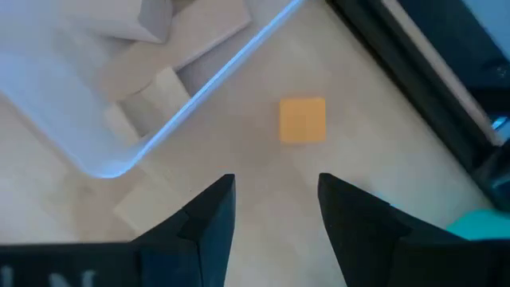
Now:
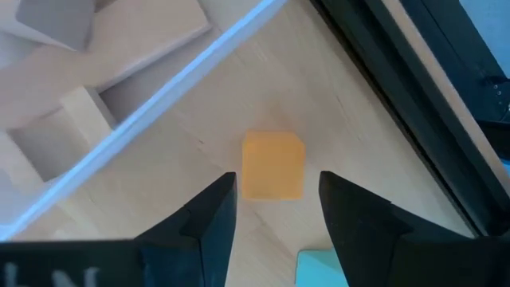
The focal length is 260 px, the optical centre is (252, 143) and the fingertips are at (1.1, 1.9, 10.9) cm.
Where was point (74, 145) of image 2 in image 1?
[158, 112]
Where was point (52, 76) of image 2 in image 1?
[143, 62]
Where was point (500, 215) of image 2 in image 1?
[481, 151]
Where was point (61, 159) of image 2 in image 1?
[149, 123]
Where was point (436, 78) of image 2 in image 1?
[430, 58]
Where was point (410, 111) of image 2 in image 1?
[408, 79]
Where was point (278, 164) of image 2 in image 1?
[309, 117]
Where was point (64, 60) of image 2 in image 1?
[152, 51]
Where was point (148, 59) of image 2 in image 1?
[209, 46]
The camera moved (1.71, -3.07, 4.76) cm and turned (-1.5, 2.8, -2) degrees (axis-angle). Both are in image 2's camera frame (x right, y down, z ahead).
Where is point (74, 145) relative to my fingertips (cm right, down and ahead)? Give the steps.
Match in image 1: (158, 112)
Lens distortion: small
Corrected for the turn = (158, 112) rotated by (1.5, -2.8, 2) degrees = (144, 101)
Shift in x = 144 - 74 = 70 px
Pixels from centre = 144 - 252 = -108 px
Depth = (focal length * move right - pixels from centre * move ahead) / shift = (260 * 1.71 - (-108) * 4.76) / 70 = (444.6 - (-514.08)) / 70 = 958.68 / 70 = 13.7 cm
Right of the camera = (x - centre x) * depth / focal length = (74 - 252) * 13.7 / 260 = -9.4 cm
Down from the camera = (y - centre y) * depth / focal length = (145 - 143) * 13.7 / 260 = 0.1 cm
Offset = (right, down, depth) - fingertips = (-9.4, 0.1, 13.7) - (1.1, 1.9, 10.9) = (-10.5, -1.8, 2.8) cm
Would closing now pinch that exact spot? no
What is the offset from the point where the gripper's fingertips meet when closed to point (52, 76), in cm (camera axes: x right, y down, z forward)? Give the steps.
Match in image 1: (143, 62)
Lens distortion: small
Corrected for the turn = (143, 62) rotated by (1.5, -2.8, 2) degrees = (130, 48)
Shift in x = 130 - 52 = 78 px
Pixels from centre = 130 - 252 = -122 px
Depth = (focal length * move right - pixels from centre * move ahead) / shift = (260 * 1.71 - (-122) * 4.76) / 78 = (444.6 - (-580.72)) / 78 = 1025.32 / 78 = 13.1 cm
Right of the camera ≈ -10.2 cm
Down from the camera ≈ -3.5 cm
Offset = (right, down, depth) - fingertips = (-10.2, -3.5, 13.1) - (1.1, 1.9, 10.9) = (-11.3, -5.4, 2.2) cm
Would closing now pinch that exact spot? no
